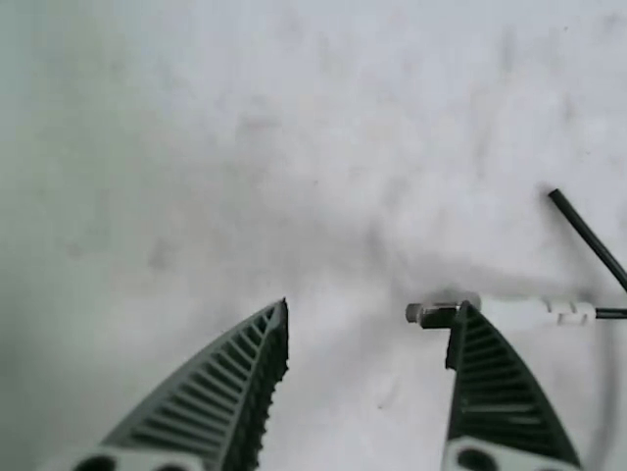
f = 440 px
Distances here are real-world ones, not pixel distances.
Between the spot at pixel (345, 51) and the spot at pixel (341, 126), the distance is two centimetres.
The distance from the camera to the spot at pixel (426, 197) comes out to fourteen centimetres.
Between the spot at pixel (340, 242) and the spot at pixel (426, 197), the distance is three centimetres.
